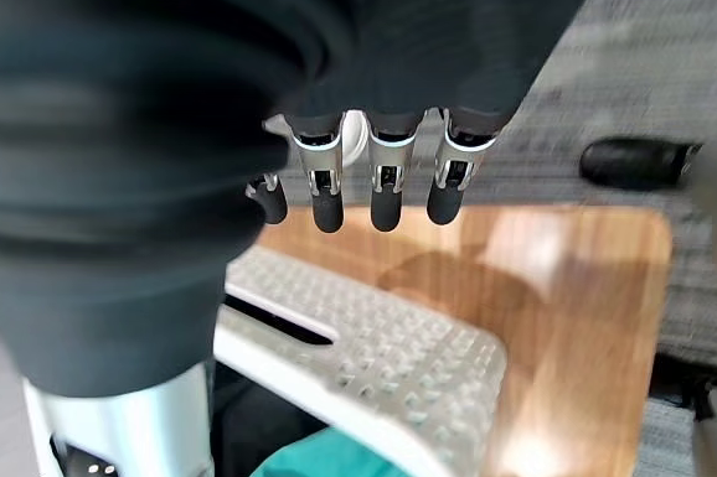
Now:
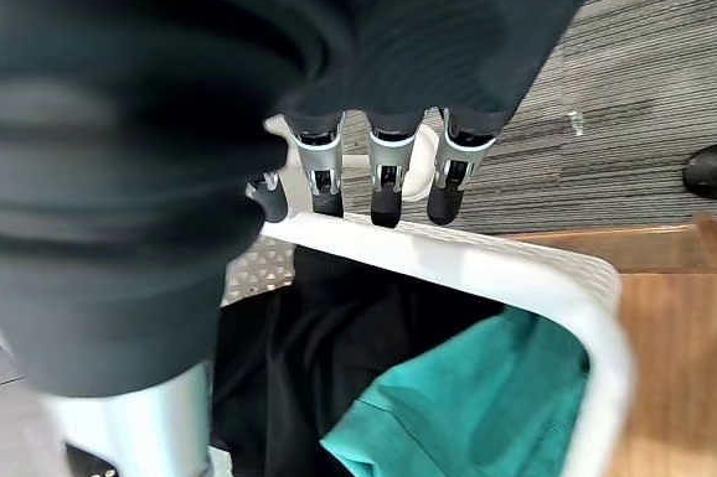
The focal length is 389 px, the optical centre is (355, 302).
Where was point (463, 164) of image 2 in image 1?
on the gripper
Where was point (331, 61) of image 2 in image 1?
on the gripper
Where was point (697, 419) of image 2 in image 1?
[561, 360]
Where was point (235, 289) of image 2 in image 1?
hidden
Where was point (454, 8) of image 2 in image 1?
on the gripper
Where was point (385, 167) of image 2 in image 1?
on the gripper
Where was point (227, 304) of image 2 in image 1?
hidden
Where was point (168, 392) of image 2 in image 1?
on the gripper
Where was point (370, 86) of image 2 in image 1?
on the gripper
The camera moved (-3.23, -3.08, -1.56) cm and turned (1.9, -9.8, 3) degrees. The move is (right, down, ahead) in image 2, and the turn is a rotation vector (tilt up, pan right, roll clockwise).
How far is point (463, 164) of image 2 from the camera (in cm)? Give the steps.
In image 1: it moves with the camera, so can't triangulate
Depth ≈ 14.8 cm
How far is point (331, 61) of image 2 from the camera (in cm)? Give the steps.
In image 1: it moves with the camera, so can't triangulate
Depth ≈ 6.7 cm
